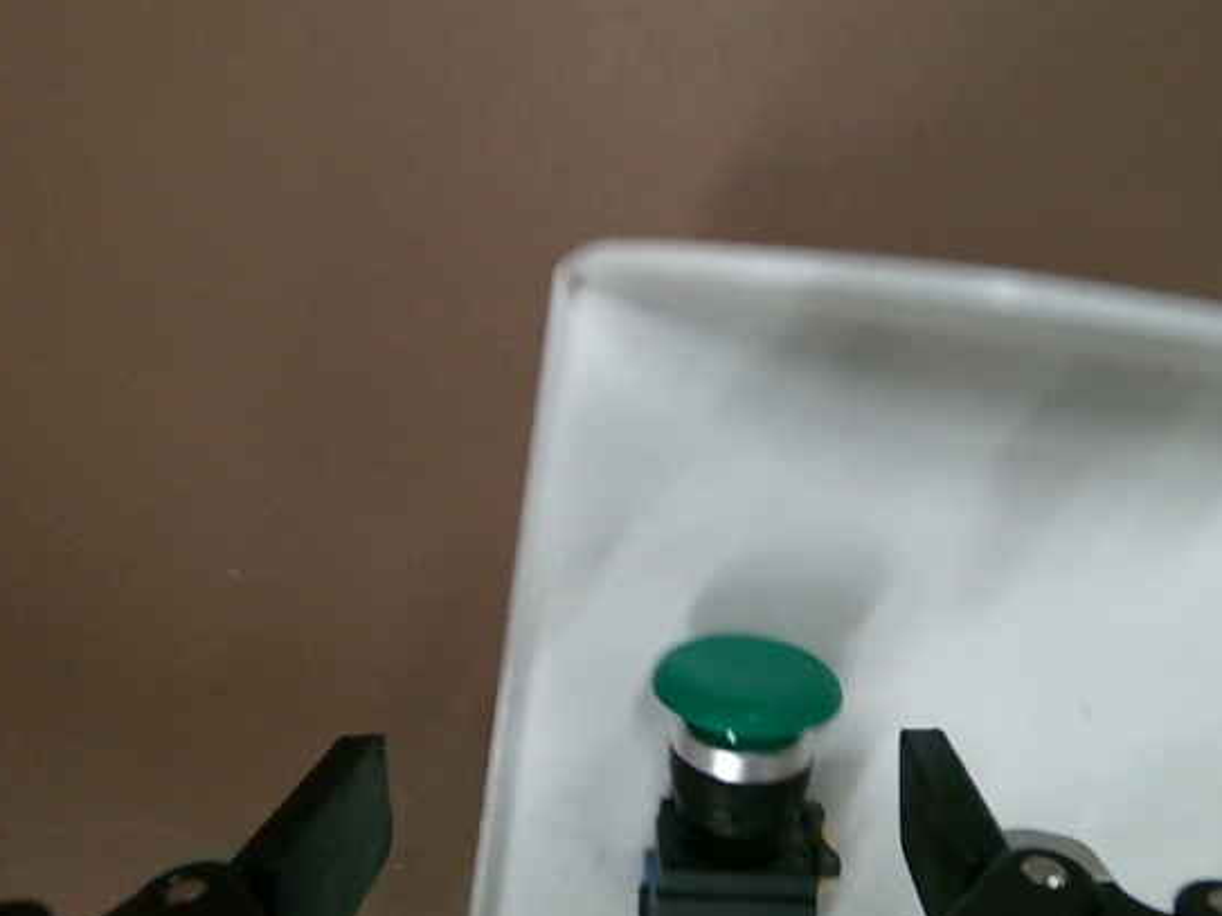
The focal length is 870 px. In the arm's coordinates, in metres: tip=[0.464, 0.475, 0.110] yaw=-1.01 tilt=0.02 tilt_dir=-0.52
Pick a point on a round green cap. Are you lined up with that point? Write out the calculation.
Round green cap: at (748, 694)
Going straight down, the gripper lands at: (656, 589)
Gap right in the picture ≈ 0.025 m
Gap up in the picture ≈ -0.015 m
Picture right, in the arm's axes = (cos(yaw), sin(yaw)) = (cos(-1.01), sin(-1.01)) = (0.532, -0.847)
Picture up, in the arm's axes = (-sin(yaw), cos(yaw)) = (0.847, 0.532)
Move = gap right · picture right + gap up · picture up = 0.025 · (0.532, -0.847) + (-0.015) · (0.847, 0.532) = (0.001, -0.029) m
Goal = tip + move = (0.464, 0.475) + (0.001, -0.029) = (0.465, 0.446) m
Length of the move = √(0.001² + (-0.029)²) = 0.029 m
Lined up (within 0.02 m)? 0.029 ≥ 0.02, so no
